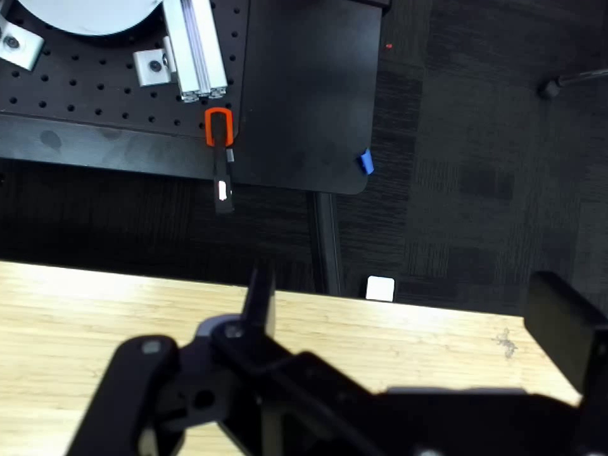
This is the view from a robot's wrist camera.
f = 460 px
1. Which one is closer up, pixel (596, 215) or pixel (139, 343)?
pixel (139, 343)
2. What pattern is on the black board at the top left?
It has rows of small, evenly spaced round holes.
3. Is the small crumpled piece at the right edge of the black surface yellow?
No, it's blue.
4. Can you estimate how far pixel (249, 190) is from the table at (38, 341)? (Unit: metres)
0.80 metres
5. Does the gap between the lens and the table at (38, 341) exceed 0.3 metres? Write 1 for yes and 0 for no.
1
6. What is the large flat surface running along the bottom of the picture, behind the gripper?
It is a light wooden tabletop.
